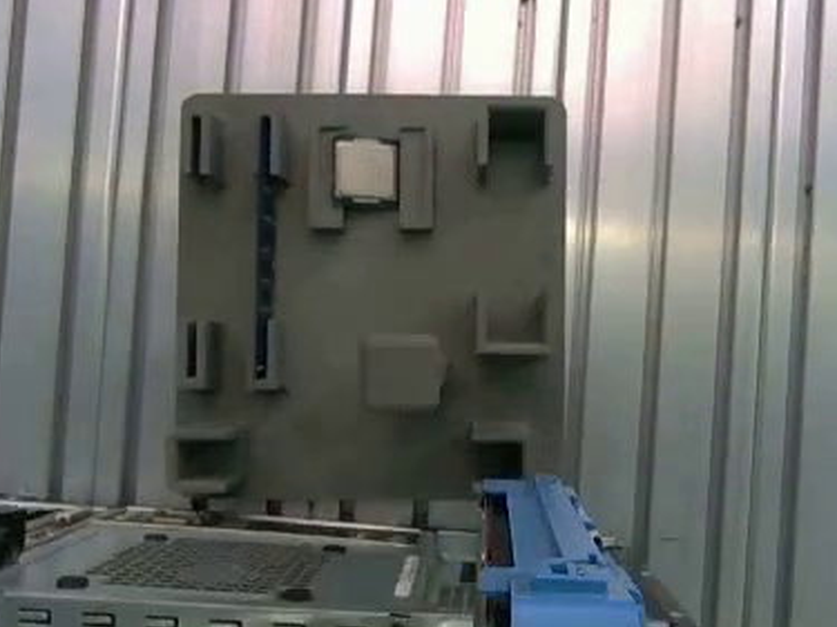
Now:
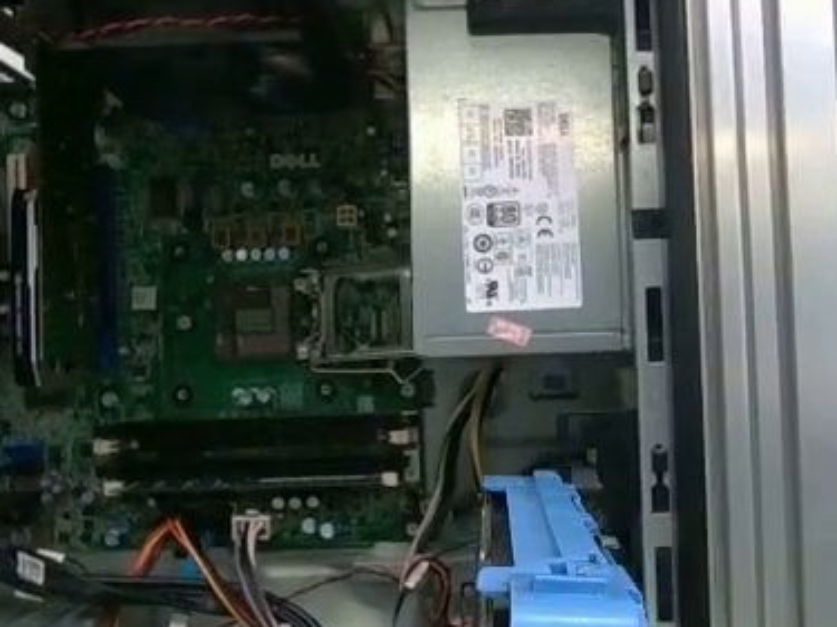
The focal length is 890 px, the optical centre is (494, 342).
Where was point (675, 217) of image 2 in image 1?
out of view
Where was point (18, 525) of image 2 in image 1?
out of view
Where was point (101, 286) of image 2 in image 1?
out of view
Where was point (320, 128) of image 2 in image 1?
hidden
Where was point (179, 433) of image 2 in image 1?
out of view
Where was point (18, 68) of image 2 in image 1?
hidden
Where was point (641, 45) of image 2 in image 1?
out of view
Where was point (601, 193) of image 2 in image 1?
out of view
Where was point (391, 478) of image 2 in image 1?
out of view
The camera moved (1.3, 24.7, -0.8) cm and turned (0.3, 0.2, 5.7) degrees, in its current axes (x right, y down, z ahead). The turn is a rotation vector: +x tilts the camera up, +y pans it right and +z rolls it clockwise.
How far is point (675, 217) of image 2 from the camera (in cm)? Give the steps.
Same point in image 1: out of view, so can't triangulate
Estimated depth ≈ 31.2 cm
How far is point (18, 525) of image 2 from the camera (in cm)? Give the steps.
Same point in image 1: out of view, so can't triangulate
Estimated depth ≈ 45.1 cm
